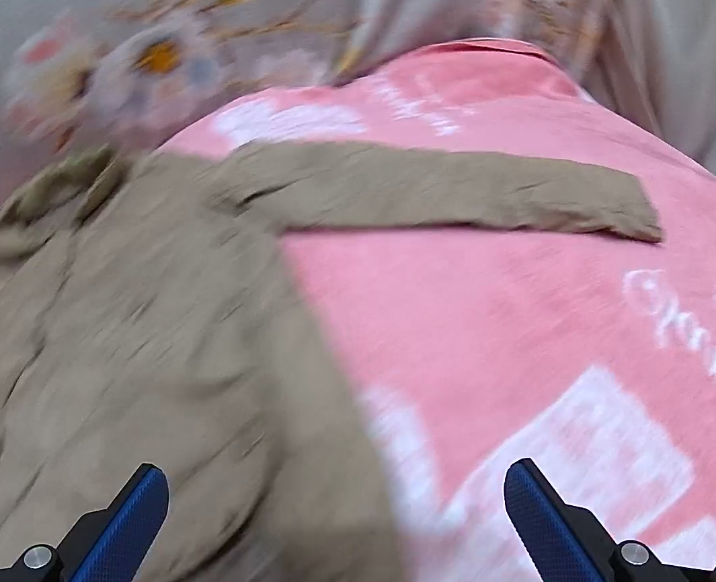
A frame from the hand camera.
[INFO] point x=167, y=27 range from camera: 50 centimeters
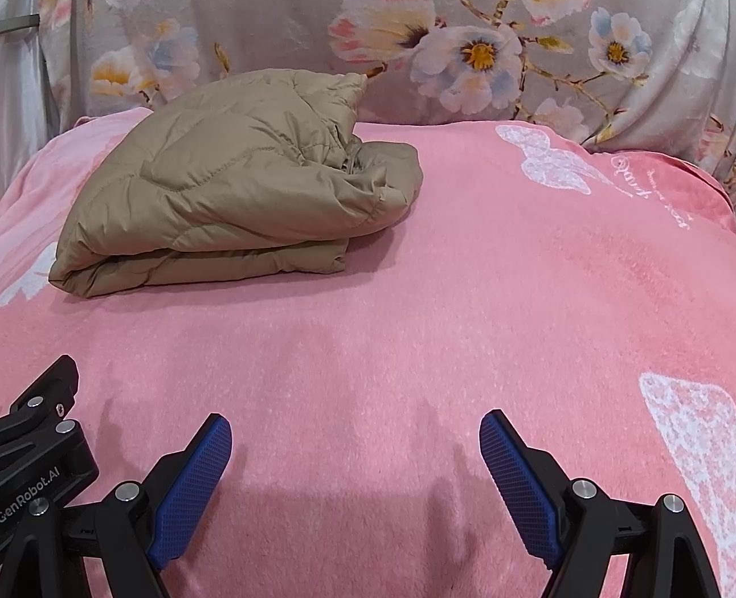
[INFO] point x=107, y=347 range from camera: 22 centimeters
